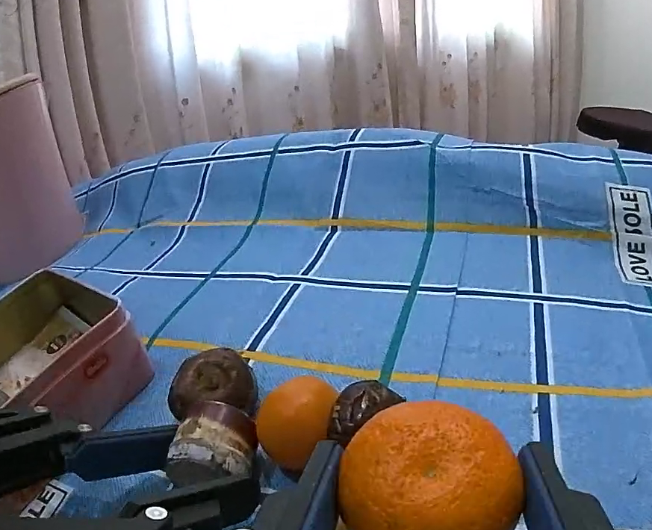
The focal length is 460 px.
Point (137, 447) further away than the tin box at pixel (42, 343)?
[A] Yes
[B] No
[B] No
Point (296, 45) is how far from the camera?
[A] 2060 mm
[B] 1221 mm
[B] 1221 mm
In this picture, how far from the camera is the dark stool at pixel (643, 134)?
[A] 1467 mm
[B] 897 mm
[A] 1467 mm
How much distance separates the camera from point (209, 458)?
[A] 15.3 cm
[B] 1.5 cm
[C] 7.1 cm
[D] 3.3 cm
[A] 15.3 cm
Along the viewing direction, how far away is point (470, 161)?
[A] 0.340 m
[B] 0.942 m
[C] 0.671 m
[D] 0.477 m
[A] 0.340 m
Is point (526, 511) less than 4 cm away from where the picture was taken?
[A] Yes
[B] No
[B] No
